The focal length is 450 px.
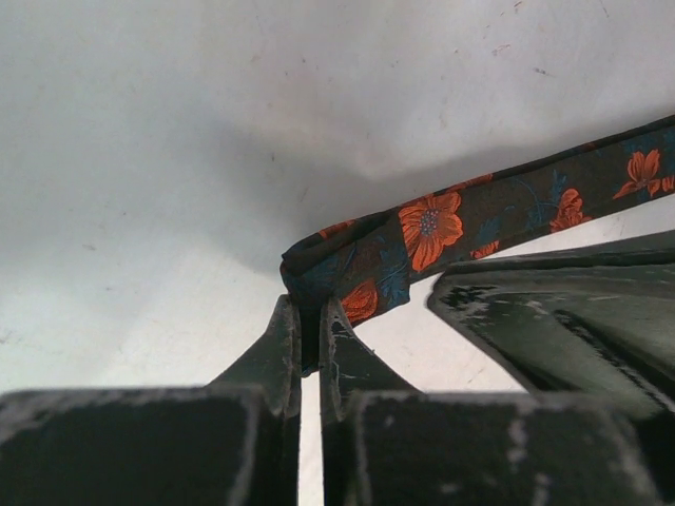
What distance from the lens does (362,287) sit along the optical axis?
156 mm

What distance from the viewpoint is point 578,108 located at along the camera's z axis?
0.24 m

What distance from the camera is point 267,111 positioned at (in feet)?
0.53

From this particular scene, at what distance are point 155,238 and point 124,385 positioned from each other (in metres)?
0.06

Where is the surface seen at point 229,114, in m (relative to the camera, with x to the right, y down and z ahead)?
(-0.038, -0.048, 0.155)

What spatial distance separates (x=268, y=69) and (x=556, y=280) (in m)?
0.12

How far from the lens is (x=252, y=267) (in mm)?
176

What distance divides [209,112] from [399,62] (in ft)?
0.26

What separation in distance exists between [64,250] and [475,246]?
0.17m

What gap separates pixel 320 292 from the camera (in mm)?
141

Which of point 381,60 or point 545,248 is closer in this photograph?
point 381,60

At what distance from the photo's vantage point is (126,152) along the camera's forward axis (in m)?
0.14

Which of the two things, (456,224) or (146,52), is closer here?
(146,52)

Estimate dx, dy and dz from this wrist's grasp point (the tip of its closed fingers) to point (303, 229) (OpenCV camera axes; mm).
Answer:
(-6, -27, 33)

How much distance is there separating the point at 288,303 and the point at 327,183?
0.217ft

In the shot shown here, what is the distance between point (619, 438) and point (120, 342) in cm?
16.0

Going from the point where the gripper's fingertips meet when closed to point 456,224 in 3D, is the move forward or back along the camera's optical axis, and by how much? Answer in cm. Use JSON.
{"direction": "forward", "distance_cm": 5.2}

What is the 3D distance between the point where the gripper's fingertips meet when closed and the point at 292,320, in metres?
0.03

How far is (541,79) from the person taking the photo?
0.741 ft

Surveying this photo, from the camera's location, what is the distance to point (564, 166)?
0.23 m

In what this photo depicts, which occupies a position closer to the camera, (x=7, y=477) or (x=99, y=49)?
(x=7, y=477)

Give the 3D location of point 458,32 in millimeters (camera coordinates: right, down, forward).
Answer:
(51, -94, 193)

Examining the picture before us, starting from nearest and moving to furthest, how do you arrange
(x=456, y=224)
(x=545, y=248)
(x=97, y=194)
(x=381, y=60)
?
1. (x=97, y=194)
2. (x=381, y=60)
3. (x=456, y=224)
4. (x=545, y=248)

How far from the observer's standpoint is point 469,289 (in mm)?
133

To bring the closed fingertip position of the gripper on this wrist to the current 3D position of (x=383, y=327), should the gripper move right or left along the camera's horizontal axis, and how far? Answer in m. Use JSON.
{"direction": "right", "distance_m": 0.030}

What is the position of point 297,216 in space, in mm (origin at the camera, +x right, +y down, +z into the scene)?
(-16, -14, 180)

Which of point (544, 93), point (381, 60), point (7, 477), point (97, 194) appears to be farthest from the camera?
point (544, 93)
